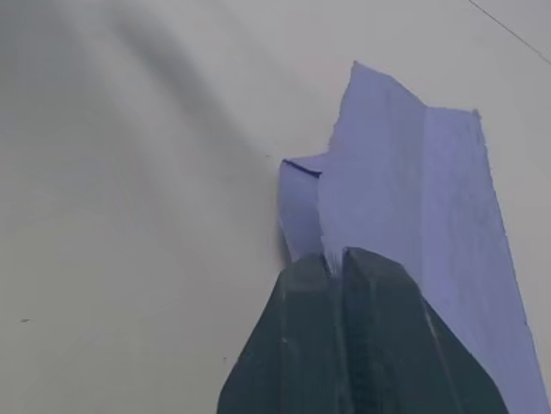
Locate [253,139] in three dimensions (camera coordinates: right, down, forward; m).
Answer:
(-0.006, -0.020, 0.162)

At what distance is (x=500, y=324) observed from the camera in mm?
132

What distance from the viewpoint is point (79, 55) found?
168mm

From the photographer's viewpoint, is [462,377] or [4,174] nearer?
[462,377]

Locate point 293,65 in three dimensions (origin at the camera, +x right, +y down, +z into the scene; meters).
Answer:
(0.007, -0.052, 0.203)

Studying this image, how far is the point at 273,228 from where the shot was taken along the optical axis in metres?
0.137

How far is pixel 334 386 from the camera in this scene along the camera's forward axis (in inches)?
2.50

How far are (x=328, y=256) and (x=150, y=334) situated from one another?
4.2 centimetres

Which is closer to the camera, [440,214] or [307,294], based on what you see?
[307,294]

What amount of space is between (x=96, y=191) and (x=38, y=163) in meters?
0.016

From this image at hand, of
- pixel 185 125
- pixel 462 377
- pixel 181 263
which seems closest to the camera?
pixel 462 377

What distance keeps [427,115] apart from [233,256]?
9.2cm

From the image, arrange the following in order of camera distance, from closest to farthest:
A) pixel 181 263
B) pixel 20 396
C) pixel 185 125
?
pixel 20 396 → pixel 181 263 → pixel 185 125

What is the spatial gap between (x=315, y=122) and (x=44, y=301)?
0.333ft

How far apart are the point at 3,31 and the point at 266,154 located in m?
0.087

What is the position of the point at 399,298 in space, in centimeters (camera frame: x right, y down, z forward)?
(1.6, 1.2, 7.3)

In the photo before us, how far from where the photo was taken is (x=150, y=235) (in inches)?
4.90

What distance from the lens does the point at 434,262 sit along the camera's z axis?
0.135m

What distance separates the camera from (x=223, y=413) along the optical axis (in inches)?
2.58

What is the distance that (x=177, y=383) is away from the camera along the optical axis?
0.101 metres

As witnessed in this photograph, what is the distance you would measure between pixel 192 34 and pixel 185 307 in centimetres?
11.8

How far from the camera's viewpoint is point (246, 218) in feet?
0.448

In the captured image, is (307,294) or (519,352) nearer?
(307,294)
